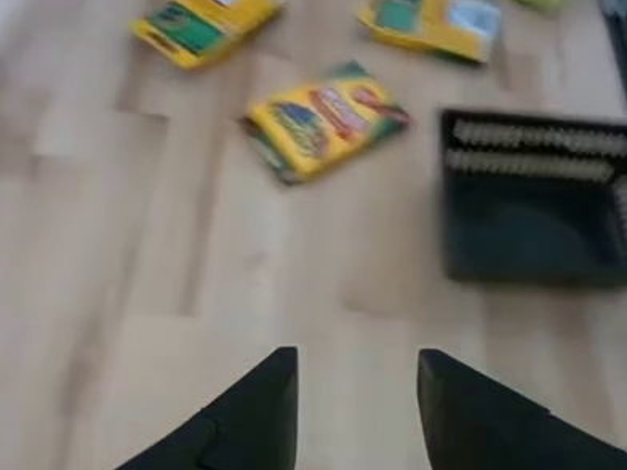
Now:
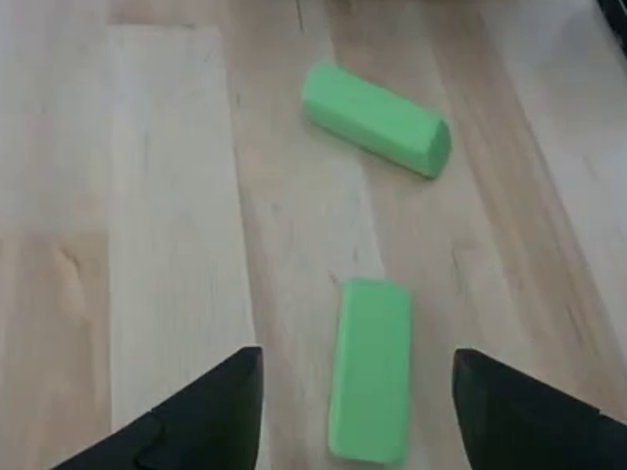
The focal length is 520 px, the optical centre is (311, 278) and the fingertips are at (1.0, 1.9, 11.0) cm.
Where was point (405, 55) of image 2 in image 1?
[528, 343]
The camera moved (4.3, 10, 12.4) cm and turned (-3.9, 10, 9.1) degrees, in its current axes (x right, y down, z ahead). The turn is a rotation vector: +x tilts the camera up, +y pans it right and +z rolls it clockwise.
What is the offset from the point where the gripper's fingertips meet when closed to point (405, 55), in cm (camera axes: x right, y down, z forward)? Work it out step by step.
In image 1: (528, 343)
Lens distortion: small
With the camera's turn undone = (528, 343) rotated by (3.9, -10, -9.1) degrees = (432, 279)
Disparity in y = 279 − 55 = 224 px
Pixels from centre = 279 − 278 = 1 px
Depth = (focal length × move down − pixels from centre × move ahead) ÷ disparity = (520 × 10 − 1 × 12.4) ÷ 224 = (5200 − 12.4) ÷ 224 = 5187.6 ÷ 224 = 23.2 cm
Right of the camera = (x − centre x) × depth ÷ focal length = (405 − 311) × 23.2 ÷ 520 = 4.2 cm
Down from the camera = (y − centre y) × depth ÷ focal length = (55 − 278) × 23.2 ÷ 520 = -9.9 cm
From the fingertips = (right, down, depth) − fingertips = (4.2, -9.9, 23.2) − (1.0, 1.9, 11.0) = (3.2, -11.8, 12.2) cm
Between the fingers? no
